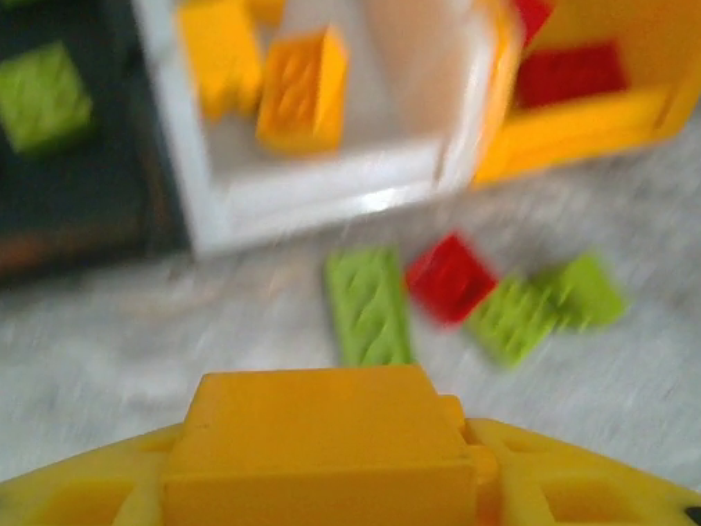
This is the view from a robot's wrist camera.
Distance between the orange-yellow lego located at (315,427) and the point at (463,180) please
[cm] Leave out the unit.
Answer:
18.1
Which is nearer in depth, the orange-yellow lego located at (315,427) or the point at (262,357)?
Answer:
orange-yellow lego located at (315,427)
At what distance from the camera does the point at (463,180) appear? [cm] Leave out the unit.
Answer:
23.8
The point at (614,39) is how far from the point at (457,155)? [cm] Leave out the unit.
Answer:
13.0
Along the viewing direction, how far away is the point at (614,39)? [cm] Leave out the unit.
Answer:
28.3
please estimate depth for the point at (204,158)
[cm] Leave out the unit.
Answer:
18.5
